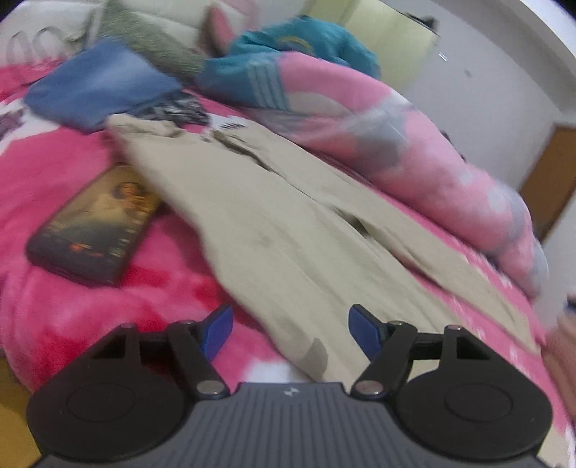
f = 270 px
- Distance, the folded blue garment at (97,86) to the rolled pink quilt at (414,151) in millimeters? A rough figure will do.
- ~701 mm
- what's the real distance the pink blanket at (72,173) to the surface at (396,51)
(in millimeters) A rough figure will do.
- ~2373 mm
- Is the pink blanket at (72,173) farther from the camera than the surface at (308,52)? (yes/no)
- no
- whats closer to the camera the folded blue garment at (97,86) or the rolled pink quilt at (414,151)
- the folded blue garment
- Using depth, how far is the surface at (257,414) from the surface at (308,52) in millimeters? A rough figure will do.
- ~837 mm
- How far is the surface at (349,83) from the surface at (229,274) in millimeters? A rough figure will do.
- ~611 mm
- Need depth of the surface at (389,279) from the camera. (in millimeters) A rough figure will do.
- ~309 mm
